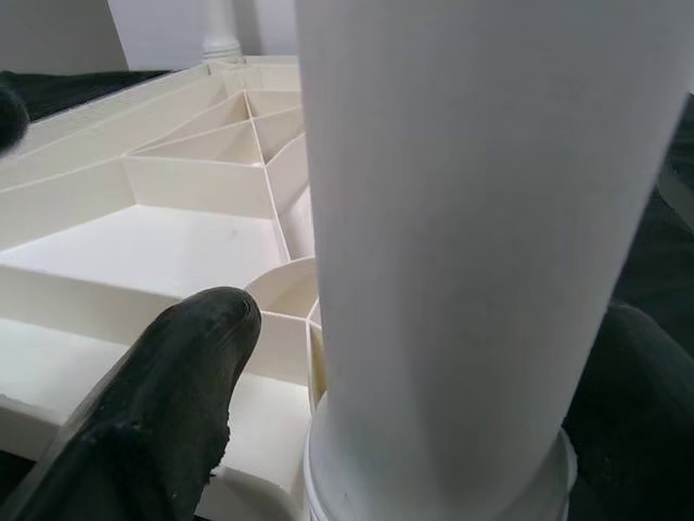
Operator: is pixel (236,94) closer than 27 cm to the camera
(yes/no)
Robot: no
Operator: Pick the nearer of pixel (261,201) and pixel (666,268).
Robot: Pixel (666,268) sits closer.
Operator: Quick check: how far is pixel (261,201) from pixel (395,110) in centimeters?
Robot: Close to 21.5 cm.
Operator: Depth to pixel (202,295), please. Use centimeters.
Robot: Pixel (202,295) sits about 8.7 cm away.
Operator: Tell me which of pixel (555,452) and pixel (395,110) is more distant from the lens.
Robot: Pixel (555,452) is further.
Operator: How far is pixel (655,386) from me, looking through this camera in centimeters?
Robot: Depth: 6.1 cm.
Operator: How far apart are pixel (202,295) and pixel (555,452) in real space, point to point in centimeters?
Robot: I get 6.9 cm.
